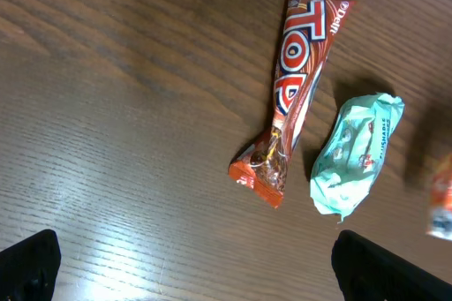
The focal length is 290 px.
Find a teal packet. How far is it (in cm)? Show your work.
Pixel: (349, 162)
Edges: (325, 214), (382, 93)
Apparent span = √((382 - 325)² + (214 - 93)²) = 134 px
Physical span ≈ 11.3 cm
Distance from the camera = focal length × physical span / apparent span = 290 × 11.3 / 134 = 24.5 cm
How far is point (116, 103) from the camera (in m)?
0.230
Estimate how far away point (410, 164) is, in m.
0.293
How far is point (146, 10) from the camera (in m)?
0.220
